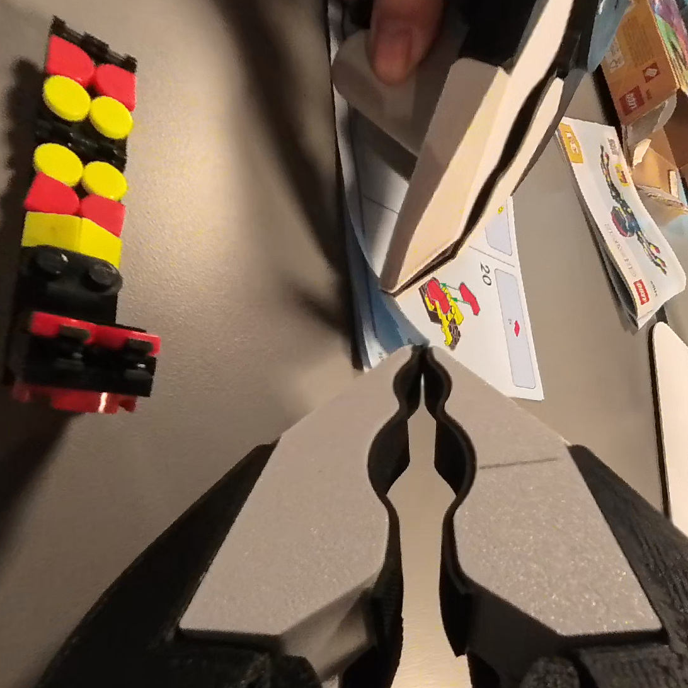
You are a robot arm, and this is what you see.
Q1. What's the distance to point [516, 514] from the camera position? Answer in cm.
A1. About 7.6 centimeters.

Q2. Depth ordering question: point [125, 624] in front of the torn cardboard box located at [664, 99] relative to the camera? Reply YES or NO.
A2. YES.

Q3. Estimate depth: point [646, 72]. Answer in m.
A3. About 0.362 meters.

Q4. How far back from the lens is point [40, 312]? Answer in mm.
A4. About 78 millimeters.

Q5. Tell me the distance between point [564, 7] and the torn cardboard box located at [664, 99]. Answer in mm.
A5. About 278 millimeters.

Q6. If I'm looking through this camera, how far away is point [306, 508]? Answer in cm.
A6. About 8.2 centimeters.

